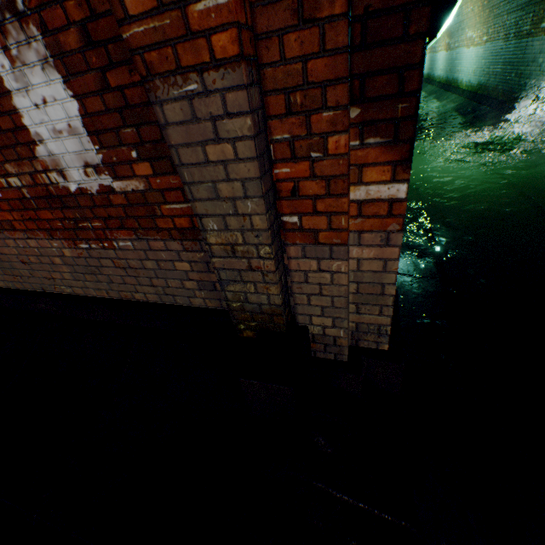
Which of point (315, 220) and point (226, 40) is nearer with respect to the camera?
point (226, 40)

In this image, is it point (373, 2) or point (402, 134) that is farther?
point (402, 134)

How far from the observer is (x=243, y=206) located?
143cm

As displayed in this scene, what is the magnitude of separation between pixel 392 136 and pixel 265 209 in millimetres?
682

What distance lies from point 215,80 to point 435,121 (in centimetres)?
1384

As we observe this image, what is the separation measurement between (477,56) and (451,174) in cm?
964

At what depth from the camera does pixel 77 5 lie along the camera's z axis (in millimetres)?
1277

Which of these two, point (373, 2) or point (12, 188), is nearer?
point (373, 2)

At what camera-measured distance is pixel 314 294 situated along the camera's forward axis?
1.76 meters

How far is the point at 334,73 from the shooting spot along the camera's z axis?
107 centimetres

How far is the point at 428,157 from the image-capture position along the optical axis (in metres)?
7.64

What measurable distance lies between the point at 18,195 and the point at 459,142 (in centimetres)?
1054

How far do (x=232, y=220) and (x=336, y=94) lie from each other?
757 mm

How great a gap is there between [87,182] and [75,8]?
94 cm

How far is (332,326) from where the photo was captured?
1886 millimetres

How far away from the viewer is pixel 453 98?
1347 centimetres

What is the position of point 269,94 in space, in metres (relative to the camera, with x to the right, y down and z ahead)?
(-0.01, -0.77, 1.17)

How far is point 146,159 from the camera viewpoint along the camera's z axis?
1.65m

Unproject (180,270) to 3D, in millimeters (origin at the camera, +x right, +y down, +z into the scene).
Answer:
(-729, -17, 2150)

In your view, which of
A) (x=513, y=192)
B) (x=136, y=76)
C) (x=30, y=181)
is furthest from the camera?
(x=513, y=192)

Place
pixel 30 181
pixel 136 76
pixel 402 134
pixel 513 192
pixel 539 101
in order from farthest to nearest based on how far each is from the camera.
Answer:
pixel 539 101
pixel 513 192
pixel 30 181
pixel 136 76
pixel 402 134

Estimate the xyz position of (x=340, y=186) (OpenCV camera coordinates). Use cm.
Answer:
(33, -42, 131)

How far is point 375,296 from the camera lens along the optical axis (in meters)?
1.83
